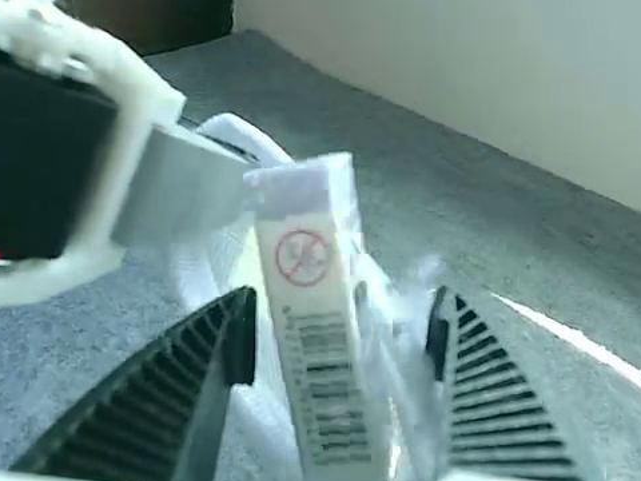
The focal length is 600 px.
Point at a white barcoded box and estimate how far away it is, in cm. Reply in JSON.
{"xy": [307, 222], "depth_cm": 11.2}
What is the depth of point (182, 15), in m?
0.725
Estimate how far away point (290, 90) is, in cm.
62.4
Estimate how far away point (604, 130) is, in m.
0.462
